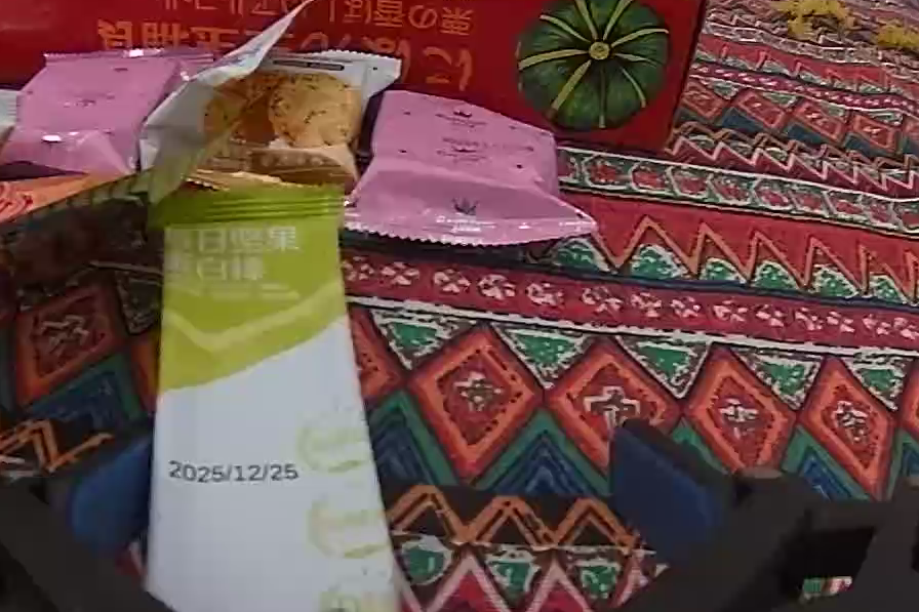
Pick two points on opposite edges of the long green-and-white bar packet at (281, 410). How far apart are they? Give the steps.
Actual span: about 3.8 cm
Edge pixels: (156, 410), (364, 410)
Span in the image = 364 - 156 = 208 px
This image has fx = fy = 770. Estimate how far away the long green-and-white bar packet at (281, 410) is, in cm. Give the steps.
Depth = focal length * actual span / span in the image = 770 * 3.8 / 208 = 14.1 cm
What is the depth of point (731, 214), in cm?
26.3
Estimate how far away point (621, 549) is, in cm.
14.6
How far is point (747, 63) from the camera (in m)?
0.402
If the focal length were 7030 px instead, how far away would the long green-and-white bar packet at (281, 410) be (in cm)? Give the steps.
Depth = focal length * actual span / span in the image = 7030 * 3.8 / 208 = 128.4 cm
